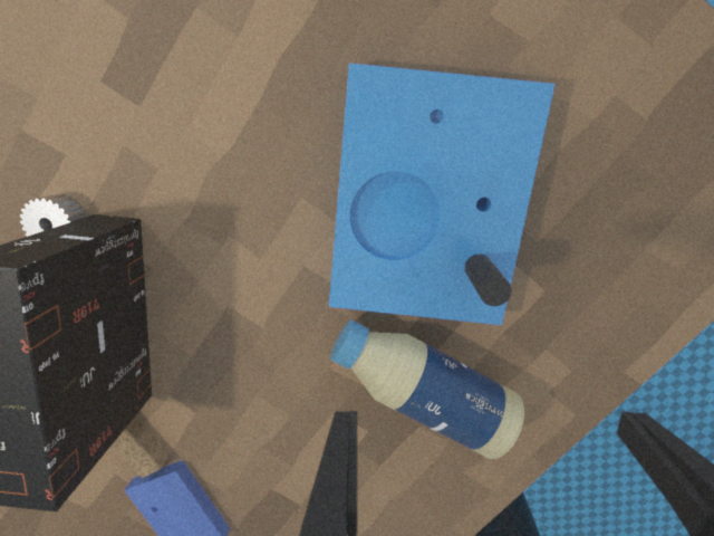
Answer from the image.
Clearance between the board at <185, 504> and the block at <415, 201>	8 inches
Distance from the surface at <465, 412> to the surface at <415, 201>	5 inches
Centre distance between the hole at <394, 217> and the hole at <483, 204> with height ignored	2 inches
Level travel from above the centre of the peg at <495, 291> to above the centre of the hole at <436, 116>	4 inches
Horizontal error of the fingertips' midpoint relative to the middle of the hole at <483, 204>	2 inches
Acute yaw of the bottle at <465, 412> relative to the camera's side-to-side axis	30 deg
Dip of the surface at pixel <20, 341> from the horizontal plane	0 deg
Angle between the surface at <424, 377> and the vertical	56 deg
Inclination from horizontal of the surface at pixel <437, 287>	0 deg
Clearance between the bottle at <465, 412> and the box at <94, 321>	5 inches
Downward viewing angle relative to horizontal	72 deg
